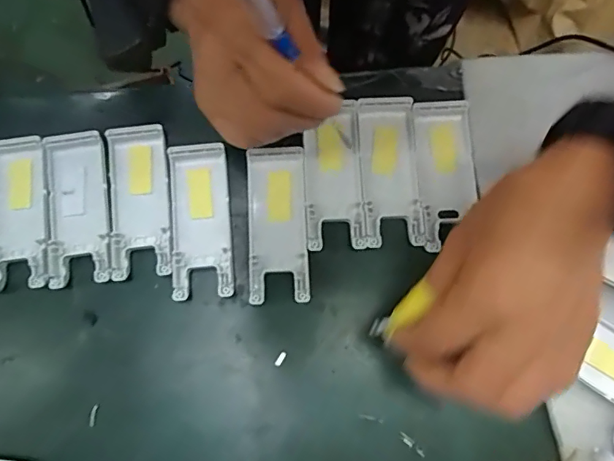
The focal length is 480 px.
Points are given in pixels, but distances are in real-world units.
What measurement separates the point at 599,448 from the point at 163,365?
0.269m

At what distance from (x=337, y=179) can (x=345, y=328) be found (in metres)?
0.101

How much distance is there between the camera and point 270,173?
330 mm

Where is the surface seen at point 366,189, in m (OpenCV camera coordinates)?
(0.041, -0.028, 0.331)

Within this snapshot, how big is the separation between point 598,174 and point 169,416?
0.896ft

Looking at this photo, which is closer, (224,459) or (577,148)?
(577,148)

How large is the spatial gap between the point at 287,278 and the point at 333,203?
0.194ft

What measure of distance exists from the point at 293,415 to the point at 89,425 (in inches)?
5.07

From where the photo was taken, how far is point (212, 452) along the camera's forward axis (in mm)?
291

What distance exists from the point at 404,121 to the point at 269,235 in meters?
0.124

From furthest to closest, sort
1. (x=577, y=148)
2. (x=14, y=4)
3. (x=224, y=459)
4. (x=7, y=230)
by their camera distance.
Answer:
1. (x=14, y=4)
2. (x=7, y=230)
3. (x=224, y=459)
4. (x=577, y=148)

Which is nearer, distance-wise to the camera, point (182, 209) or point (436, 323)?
point (436, 323)

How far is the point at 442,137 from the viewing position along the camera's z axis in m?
0.338

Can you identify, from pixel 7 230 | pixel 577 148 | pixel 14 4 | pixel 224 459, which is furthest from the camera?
pixel 14 4

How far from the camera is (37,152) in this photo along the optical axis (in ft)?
1.064

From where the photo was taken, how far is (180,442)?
0.293 meters

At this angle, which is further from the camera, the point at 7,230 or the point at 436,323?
the point at 7,230

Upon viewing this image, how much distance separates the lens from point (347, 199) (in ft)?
1.076

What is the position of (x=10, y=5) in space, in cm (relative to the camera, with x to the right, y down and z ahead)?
(-79.7, -60.3, 126.3)

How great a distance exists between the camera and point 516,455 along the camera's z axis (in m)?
0.294

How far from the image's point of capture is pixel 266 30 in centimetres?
23.6

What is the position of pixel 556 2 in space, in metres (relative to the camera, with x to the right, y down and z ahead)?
(0.516, -0.473, 1.015)

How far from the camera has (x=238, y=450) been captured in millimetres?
292
